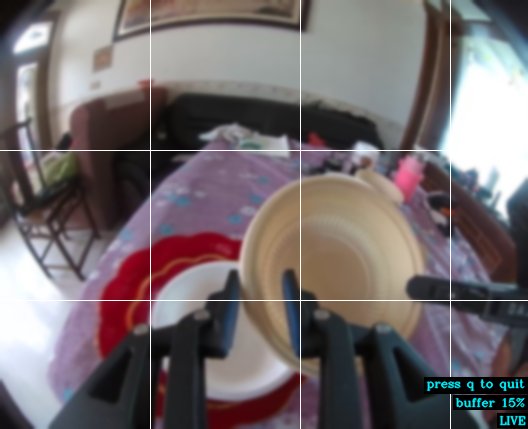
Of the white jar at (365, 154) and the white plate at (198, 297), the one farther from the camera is the white jar.
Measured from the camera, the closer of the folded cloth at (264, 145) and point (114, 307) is point (114, 307).
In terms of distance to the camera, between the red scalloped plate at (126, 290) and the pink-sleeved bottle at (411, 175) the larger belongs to the pink-sleeved bottle.
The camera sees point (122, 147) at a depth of 1.079 m.
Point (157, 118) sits 1.394 m from the camera.
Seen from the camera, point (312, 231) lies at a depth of 0.164 m.
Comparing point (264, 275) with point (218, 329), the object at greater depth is point (264, 275).
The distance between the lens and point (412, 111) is 1.240 m.
